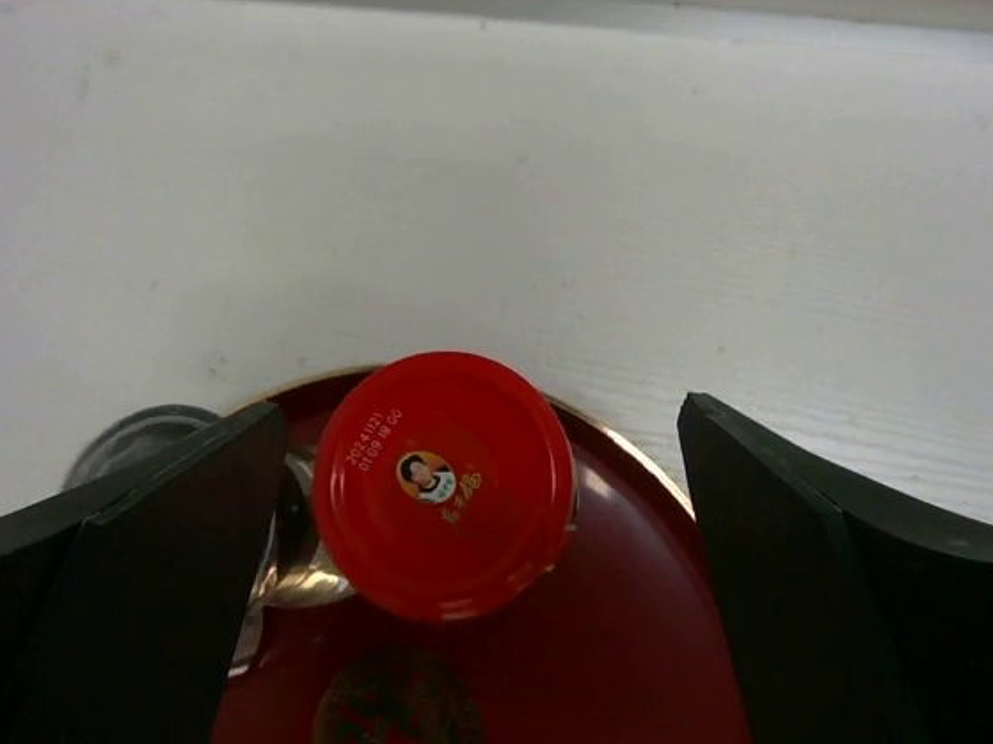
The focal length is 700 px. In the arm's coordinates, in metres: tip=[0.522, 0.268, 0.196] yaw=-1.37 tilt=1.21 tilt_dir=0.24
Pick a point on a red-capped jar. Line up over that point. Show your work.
Red-capped jar: at (443, 483)
Where the gripper would land: (496, 436)
Gap right in the picture ≈ -0.013 m
Gap up in the picture ≈ -0.011 m
Picture right, in the arm's axes = (cos(yaw), sin(yaw)) = (cos(-1.37), sin(-1.37)) = (0.199, -0.980)
Picture up, in the arm's axes = (-sin(yaw), cos(yaw)) = (0.980, 0.199)
Move = gap right · picture right + gap up · picture up = -0.013 · (0.199, -0.980) + (-0.011) · (0.980, 0.199) = (-0.013, 0.011) m
New position = tip + move = (0.522, 0.268) + (-0.013, 0.011) = (0.509, 0.279) m
Length of the move = √((-0.013)² + 0.011²) = 0.017 m
Lined up before moving (within 0.02 m)? 0.017 < 0.02, so yes
